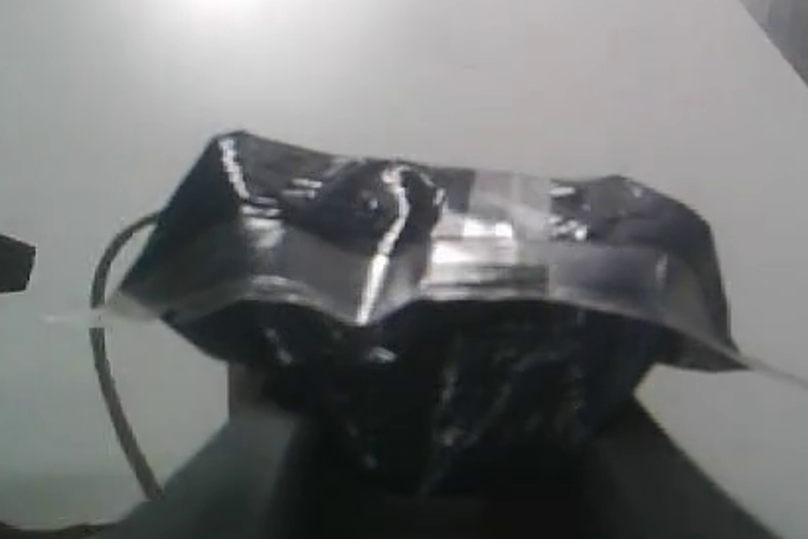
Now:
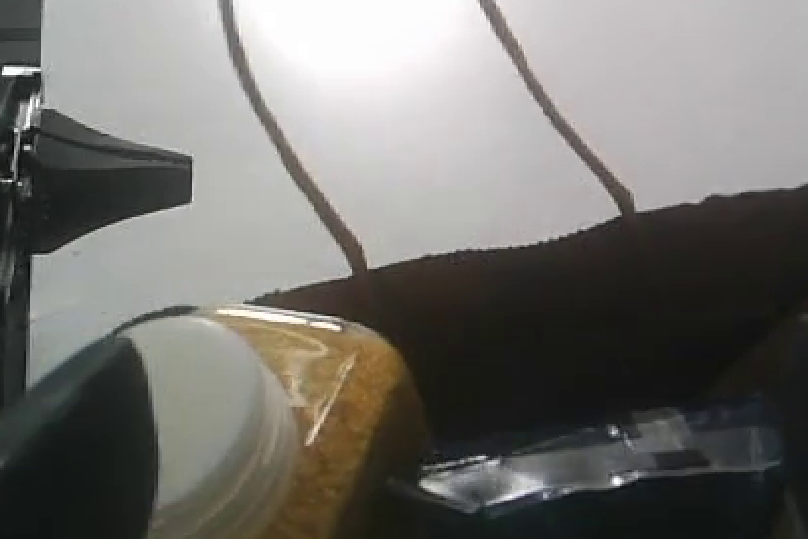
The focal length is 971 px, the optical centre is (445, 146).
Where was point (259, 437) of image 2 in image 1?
out of view
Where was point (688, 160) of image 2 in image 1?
hidden
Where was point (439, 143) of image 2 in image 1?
hidden
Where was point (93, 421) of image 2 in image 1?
on the gripper
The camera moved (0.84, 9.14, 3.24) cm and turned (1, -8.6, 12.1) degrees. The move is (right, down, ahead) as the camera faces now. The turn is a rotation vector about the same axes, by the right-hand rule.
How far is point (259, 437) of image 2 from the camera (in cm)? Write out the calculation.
In image 1: out of view, so can't triangulate
Depth ≈ 15.3 cm
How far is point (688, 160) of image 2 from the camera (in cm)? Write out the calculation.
In image 1: hidden, so can't triangulate
Depth ≈ 61.3 cm
